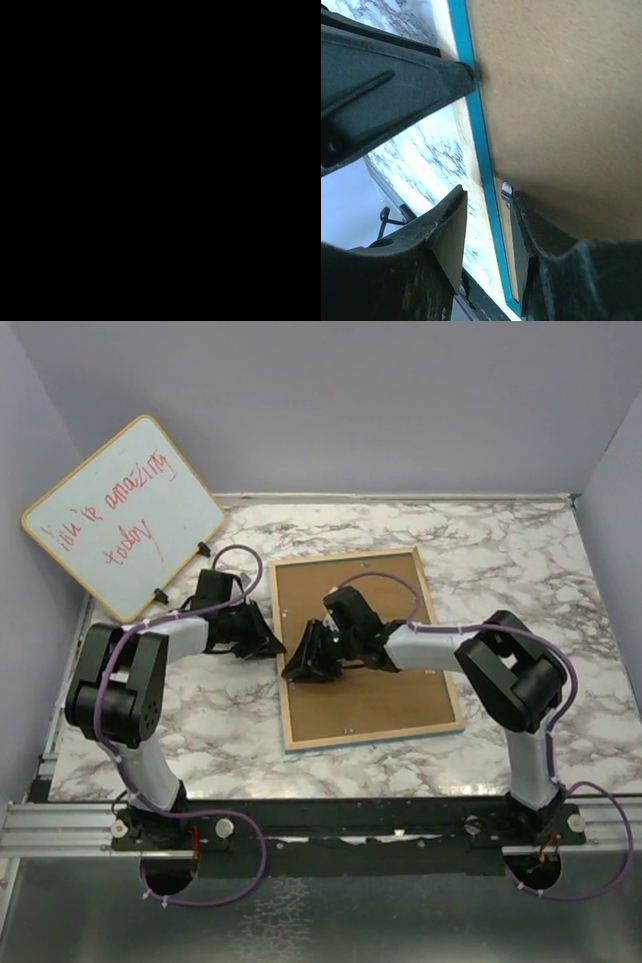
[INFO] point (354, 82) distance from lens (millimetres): 118
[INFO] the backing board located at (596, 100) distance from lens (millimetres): 85
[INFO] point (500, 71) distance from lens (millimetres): 115
